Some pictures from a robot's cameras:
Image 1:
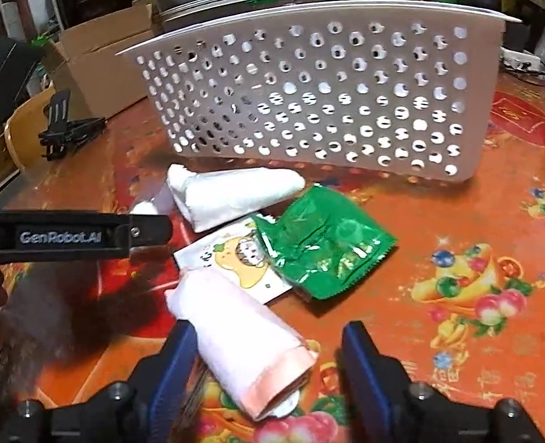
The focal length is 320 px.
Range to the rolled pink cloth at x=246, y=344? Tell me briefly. Estimated at 4.4 in.
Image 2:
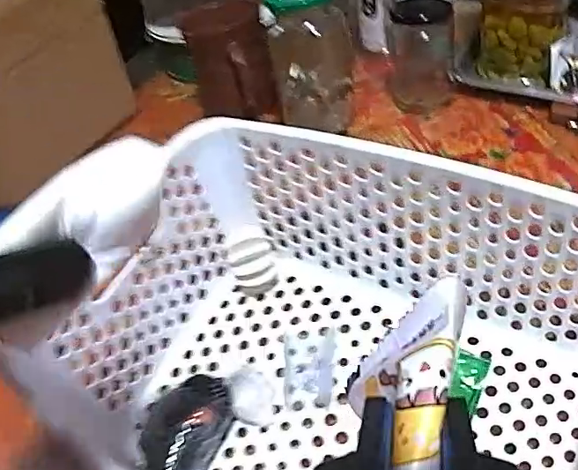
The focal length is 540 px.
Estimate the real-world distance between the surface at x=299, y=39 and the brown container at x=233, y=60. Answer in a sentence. I get 2.8 in.
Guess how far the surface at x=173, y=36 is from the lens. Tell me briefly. Roughly 24.8 in.
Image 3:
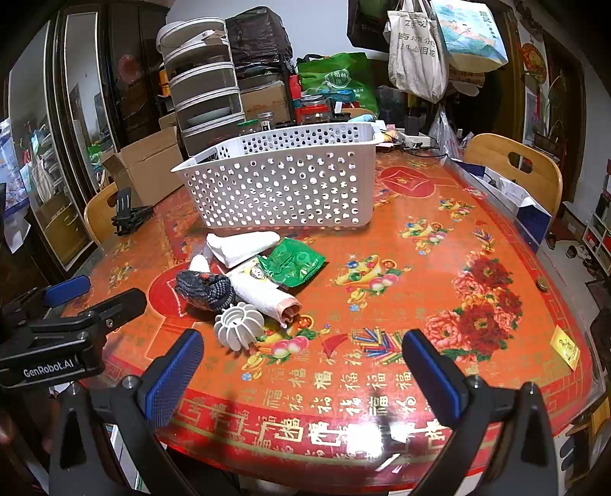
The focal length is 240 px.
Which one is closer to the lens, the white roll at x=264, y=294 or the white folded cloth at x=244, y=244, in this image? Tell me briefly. The white roll.
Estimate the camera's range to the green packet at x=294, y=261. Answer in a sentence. That's 10.5 in.
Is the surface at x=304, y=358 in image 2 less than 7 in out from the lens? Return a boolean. False
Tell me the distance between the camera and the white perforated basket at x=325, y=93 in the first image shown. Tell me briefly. Roughly 7.3 in.
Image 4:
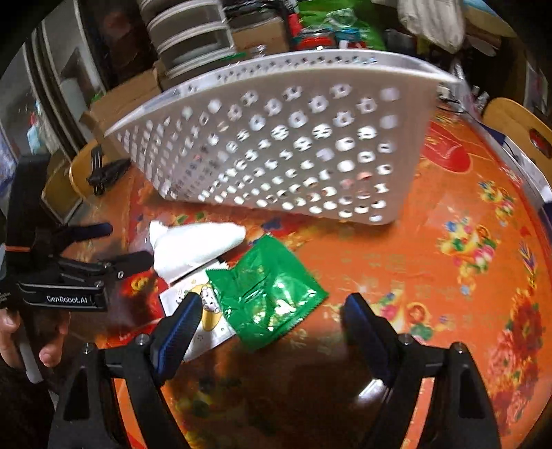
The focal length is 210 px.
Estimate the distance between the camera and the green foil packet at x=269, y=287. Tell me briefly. Estimated at 5.4 in.
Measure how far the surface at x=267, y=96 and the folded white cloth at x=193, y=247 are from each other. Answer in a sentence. My estimate is 4.7 in.
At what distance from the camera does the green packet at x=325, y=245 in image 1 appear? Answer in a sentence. It's about 6.6 in away.
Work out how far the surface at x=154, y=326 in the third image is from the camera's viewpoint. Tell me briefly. Estimated at 9.3 in.
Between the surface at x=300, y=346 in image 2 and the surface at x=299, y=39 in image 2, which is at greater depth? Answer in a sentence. It's the surface at x=299, y=39 in image 2.
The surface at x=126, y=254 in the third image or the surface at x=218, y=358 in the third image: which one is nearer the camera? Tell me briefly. Going with the surface at x=218, y=358 in the third image.
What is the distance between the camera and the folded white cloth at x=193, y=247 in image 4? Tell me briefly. 6.1 in or so.
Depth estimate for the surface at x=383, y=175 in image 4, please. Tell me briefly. Maybe 4.3 in.
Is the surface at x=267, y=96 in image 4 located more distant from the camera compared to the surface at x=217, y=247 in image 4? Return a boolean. False
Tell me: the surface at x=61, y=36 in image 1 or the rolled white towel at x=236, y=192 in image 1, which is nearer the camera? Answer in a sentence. The rolled white towel at x=236, y=192 in image 1 is closer.
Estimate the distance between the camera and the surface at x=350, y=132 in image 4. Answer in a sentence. That's 3.7 in.
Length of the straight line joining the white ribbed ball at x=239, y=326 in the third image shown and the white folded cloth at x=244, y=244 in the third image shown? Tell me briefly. 4.9 in
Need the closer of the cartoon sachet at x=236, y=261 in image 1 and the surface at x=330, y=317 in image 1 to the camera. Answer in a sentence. The surface at x=330, y=317 in image 1 is closer to the camera.
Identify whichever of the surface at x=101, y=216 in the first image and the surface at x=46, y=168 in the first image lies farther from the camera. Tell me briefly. the surface at x=46, y=168 in the first image
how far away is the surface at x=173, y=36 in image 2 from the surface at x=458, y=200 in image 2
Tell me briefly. 18.9 in or so.
